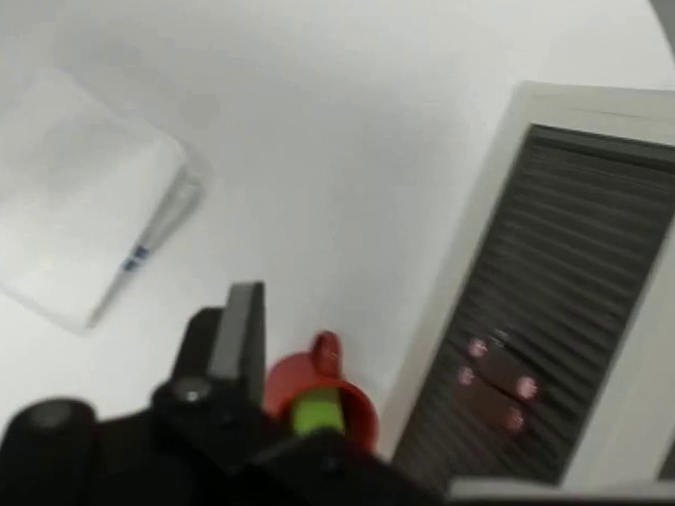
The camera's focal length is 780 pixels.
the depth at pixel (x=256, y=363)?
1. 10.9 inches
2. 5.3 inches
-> 2.
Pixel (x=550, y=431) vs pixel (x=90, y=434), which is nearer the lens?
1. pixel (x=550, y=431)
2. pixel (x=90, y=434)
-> 2.
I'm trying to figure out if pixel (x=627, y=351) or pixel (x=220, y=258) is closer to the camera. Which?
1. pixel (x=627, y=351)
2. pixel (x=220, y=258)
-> 1.
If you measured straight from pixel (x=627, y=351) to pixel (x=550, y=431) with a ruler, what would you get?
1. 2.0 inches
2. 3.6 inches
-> 2.
